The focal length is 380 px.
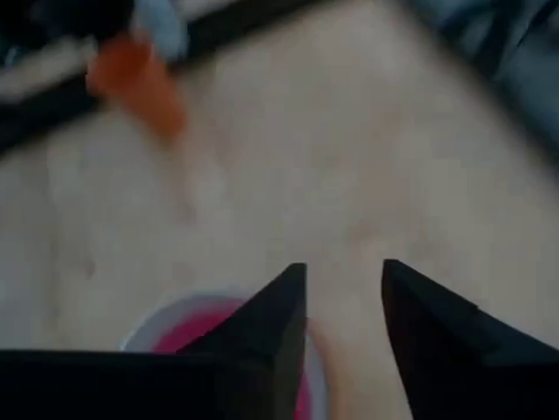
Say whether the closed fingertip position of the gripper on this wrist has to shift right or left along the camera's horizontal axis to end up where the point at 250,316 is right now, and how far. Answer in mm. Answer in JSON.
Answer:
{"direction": "left", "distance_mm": 24}

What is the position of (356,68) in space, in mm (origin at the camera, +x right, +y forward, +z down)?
(98, 470, -178)

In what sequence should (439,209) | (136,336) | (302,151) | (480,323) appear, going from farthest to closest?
(302,151) → (439,209) → (136,336) → (480,323)

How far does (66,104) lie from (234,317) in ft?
1.891

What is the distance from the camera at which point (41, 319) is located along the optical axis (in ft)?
1.387

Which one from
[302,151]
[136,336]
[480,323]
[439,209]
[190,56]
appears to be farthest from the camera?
[190,56]

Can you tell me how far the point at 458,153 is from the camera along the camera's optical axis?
0.385m

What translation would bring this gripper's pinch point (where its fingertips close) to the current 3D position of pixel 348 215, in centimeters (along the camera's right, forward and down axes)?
(5.3, 27.9, -1.4)

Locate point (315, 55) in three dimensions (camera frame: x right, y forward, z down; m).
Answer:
(0.047, 0.496, -0.203)

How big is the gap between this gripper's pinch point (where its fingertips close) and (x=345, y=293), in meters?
0.256

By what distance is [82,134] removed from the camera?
0.535 meters

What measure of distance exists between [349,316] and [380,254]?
0.216 feet

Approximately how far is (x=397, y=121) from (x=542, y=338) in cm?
25.5

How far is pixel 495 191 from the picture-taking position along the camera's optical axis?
0.358 m

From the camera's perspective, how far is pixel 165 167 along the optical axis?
47.4 cm

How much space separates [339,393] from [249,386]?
308mm

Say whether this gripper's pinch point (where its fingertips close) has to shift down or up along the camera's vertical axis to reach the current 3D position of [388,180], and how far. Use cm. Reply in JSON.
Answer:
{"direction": "up", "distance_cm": 5.1}

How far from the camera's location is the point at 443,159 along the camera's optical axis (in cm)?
38.7

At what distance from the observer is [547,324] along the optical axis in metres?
0.298

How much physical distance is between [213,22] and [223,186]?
266 millimetres

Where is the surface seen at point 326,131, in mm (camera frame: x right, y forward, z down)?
(55, 439, -91)

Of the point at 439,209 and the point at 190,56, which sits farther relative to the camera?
the point at 190,56

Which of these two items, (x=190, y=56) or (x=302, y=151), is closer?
(x=302, y=151)

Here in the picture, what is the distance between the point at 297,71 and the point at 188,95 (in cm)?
15.1

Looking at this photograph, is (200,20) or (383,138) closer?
(383,138)

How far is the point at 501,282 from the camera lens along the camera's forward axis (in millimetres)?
321

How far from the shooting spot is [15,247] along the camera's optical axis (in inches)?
18.71
